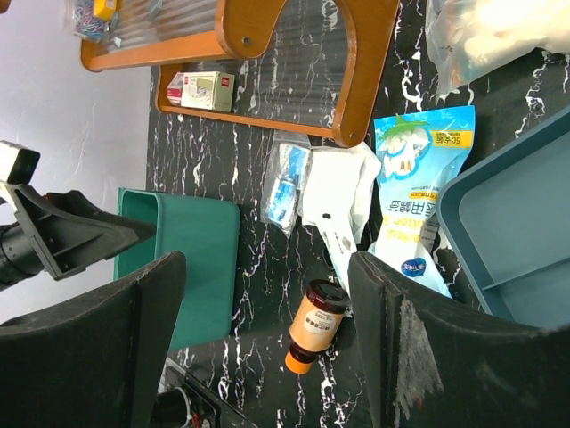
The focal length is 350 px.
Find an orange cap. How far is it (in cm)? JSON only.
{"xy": [299, 367], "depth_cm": 36.5}
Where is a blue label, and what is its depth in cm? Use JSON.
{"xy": [412, 267], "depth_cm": 26.8}
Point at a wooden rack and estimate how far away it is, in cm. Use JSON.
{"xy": [244, 26], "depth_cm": 23.4}
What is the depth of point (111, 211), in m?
0.794
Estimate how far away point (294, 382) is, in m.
0.416
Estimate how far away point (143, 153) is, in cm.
83.7
